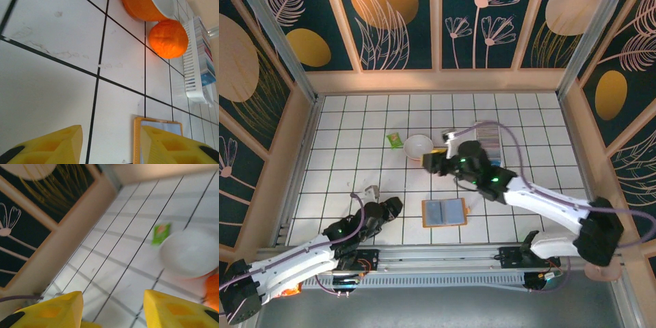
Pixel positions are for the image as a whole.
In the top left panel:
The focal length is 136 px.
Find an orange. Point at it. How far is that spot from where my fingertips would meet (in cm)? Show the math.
Where the fingertips would meet: at (110, 131), depth ≈ 9.4 cm
Orange: at (168, 38), depth ≈ 23.3 cm
Ahead = object depth - fingertip depth = 23.3 - 9.4 = 13.9 cm
Right of the fingertips ≈ 10.2 cm
Down from the fingertips ≈ -11.1 cm
Straight-line distance = √(ahead² + right² + down²) = √(13.9² + 10.2² + (-11.1)²) = 20.5 cm
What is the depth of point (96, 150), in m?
0.144
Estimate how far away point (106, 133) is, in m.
0.157
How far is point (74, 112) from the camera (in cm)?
13.6
